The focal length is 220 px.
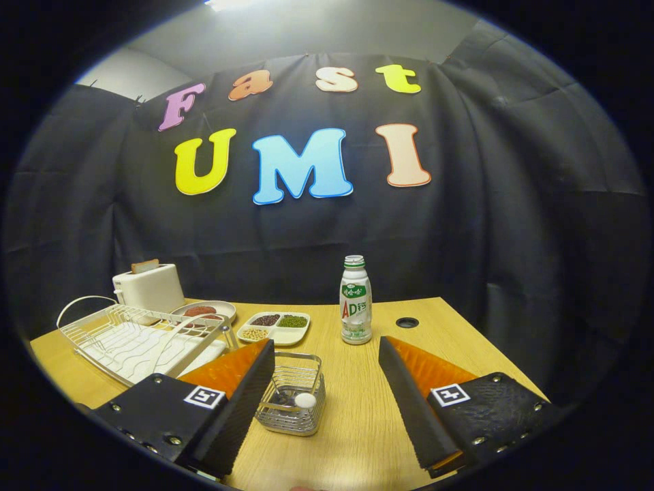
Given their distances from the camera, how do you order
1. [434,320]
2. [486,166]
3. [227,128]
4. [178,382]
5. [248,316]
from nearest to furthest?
[178,382]
[434,320]
[248,316]
[486,166]
[227,128]

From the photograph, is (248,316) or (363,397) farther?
(248,316)

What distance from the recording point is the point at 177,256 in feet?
2.545

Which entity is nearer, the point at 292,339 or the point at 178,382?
the point at 178,382

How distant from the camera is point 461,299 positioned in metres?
0.720

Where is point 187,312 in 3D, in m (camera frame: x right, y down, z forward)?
(-0.399, 0.214, 0.521)

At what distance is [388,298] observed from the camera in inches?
29.03

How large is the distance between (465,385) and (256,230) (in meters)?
0.764

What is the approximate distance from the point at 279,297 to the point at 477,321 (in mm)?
763

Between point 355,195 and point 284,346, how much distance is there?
564 mm

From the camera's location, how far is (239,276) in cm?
76.5

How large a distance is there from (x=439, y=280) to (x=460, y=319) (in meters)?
0.305

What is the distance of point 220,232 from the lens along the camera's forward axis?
759mm

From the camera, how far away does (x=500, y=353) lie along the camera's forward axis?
25.7 centimetres

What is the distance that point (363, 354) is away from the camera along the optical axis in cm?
35.7

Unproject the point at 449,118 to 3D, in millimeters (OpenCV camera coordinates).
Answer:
(494, -605, 667)

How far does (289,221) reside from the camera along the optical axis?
29.24 inches

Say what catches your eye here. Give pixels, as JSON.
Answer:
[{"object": "basket", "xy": [291, 403]}]
